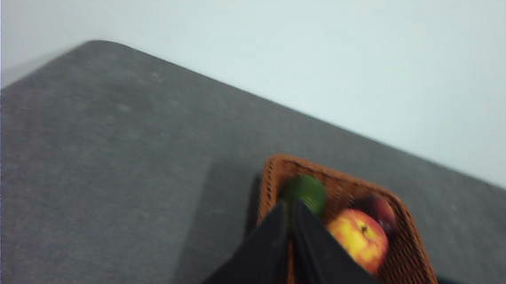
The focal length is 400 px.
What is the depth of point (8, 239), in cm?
33.4
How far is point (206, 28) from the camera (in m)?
0.723
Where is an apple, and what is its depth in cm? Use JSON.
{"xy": [359, 238], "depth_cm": 39.8}
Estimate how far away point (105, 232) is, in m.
0.381
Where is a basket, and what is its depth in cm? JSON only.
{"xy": [404, 266], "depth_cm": 44.6}
